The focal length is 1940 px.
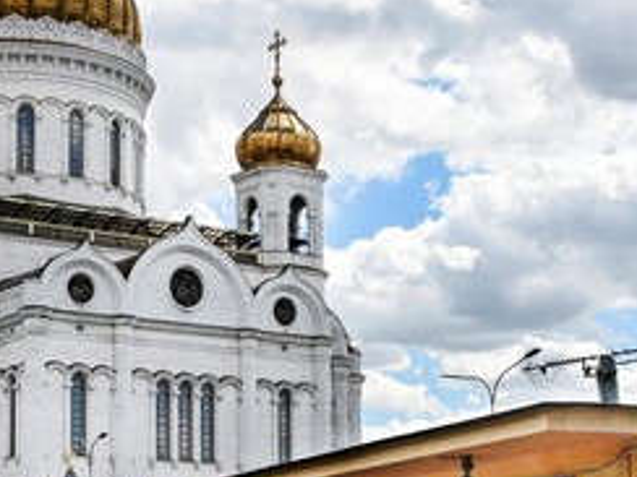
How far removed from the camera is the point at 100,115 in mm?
72402

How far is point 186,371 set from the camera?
219 feet

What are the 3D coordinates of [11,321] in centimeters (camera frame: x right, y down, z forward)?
(-1019, 277, 6393)

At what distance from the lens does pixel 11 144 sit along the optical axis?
70.9 metres

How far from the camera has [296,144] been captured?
2911 inches

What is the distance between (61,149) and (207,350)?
32.8 ft

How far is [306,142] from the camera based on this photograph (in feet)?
244

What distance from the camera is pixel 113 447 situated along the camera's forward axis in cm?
6372

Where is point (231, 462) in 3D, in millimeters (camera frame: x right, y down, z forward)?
(-3047, 7809, 67105)

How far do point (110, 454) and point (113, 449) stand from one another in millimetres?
193

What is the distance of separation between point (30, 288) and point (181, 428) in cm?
740

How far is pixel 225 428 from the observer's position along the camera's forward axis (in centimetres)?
6702

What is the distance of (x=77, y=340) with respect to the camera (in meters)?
64.1

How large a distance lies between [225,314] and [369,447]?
173 ft

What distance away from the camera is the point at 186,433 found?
6627cm

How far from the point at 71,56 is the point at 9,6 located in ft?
9.56

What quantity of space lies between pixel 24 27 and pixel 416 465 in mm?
57818

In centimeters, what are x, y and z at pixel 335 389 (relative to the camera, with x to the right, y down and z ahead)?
(65, 588, 7517)
